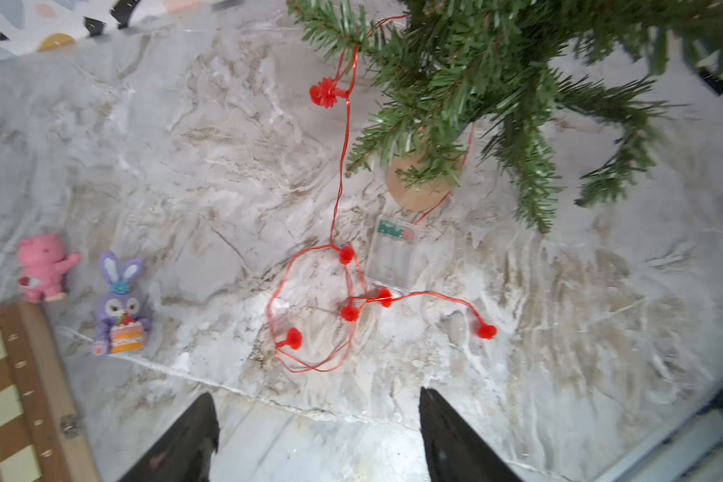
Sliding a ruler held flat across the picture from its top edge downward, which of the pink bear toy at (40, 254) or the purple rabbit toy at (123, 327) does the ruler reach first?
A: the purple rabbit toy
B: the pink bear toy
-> B
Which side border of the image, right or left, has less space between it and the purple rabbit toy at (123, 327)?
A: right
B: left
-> B
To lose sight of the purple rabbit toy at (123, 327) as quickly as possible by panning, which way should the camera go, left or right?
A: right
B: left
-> A
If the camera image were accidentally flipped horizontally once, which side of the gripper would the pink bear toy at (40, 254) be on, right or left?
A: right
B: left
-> A
